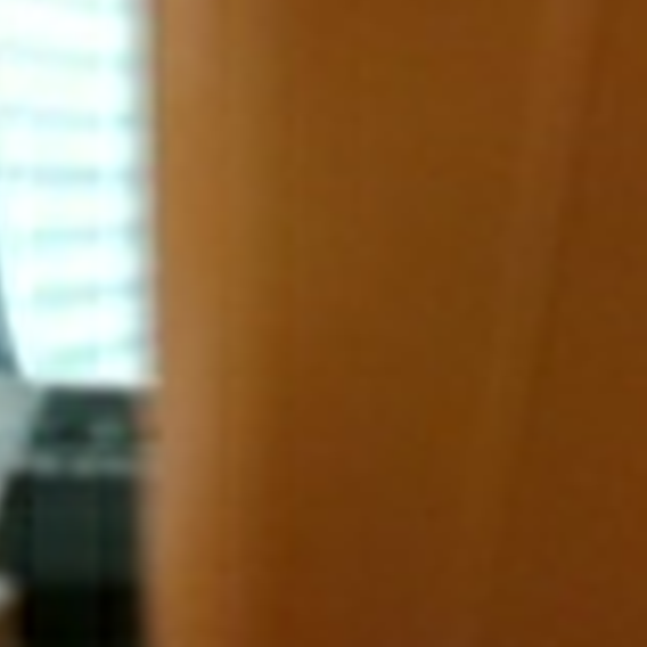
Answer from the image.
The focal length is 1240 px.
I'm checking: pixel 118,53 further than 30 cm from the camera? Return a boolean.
False
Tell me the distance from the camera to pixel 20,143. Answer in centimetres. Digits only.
17.8
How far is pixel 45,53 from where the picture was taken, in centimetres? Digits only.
17.1
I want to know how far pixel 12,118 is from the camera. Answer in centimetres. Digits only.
17.7
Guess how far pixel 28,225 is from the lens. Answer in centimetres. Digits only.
18.1
